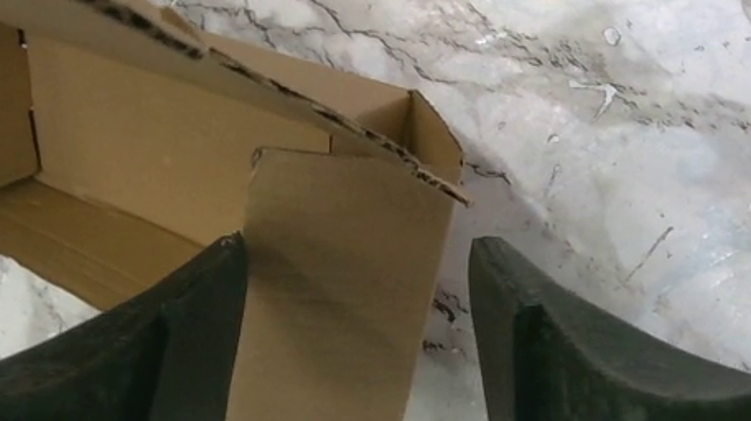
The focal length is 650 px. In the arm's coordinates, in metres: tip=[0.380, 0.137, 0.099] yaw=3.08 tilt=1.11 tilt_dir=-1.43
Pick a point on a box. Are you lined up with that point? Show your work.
Box: pixel (89, 135)
Going straight down, the gripper lands at: (369, 248)
Error right in the picture ≈ -0.145 m
Error up in the picture ≈ 0.053 m
Picture right, in the arm's axes = (cos(yaw), sin(yaw)) = (cos(3.08), sin(3.08)) = (-0.998, 0.062)
Picture up, in the arm's axes = (-sin(yaw), cos(yaw)) = (-0.062, -0.998)
Move = error right × picture right + error up × picture up = -0.145 × (-0.998, 0.062) + 0.053 × (-0.062, -0.998) = (0.141, -0.062) m
Target = tip + move = (0.380, 0.137) + (0.141, -0.062) = (0.521, 0.075) m
Length of the move = √(0.141² + (-0.062)²) = 0.154 m
Lined up (within 0.02 m)? 0.154 ≥ 0.02, so no
